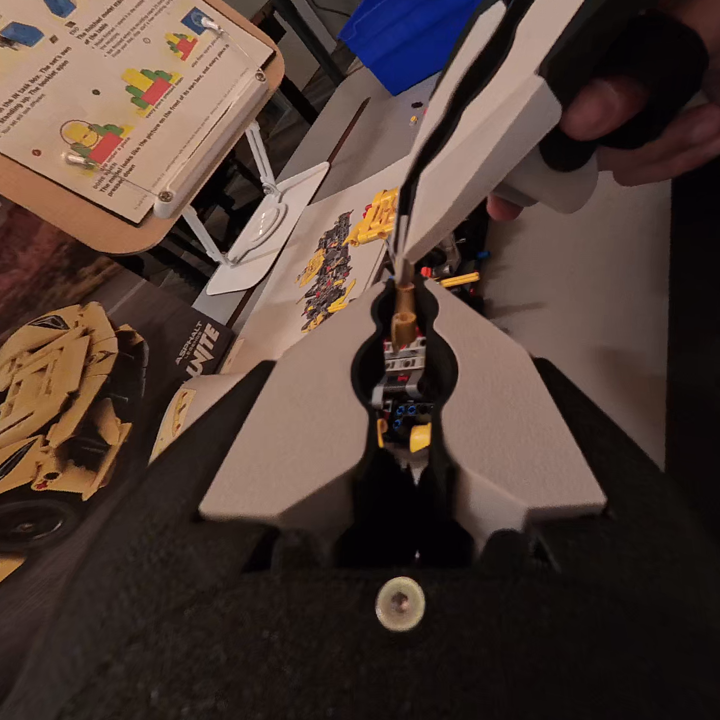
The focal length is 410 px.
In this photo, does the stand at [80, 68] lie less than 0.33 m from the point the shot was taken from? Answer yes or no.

no

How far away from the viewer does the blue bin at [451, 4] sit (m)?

about 0.406 m

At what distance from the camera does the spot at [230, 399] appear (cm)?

about 8.9 cm

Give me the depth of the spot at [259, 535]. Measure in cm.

about 6.6 cm

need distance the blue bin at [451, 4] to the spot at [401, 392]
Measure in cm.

about 45.5 cm

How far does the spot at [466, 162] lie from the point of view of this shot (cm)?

about 11.5 cm

